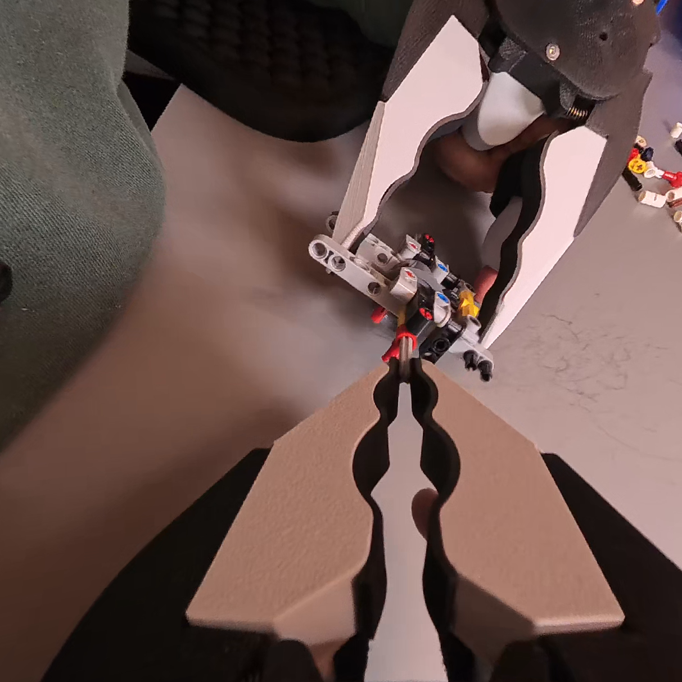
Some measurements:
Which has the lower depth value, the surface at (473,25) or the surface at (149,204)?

the surface at (473,25)

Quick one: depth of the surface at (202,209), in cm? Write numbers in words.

twenty-five centimetres

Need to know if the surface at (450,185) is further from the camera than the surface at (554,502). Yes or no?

yes

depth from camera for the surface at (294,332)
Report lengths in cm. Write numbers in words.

twenty-one centimetres

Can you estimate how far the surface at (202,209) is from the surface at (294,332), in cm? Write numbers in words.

eight centimetres

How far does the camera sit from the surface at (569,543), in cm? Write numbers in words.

seven centimetres

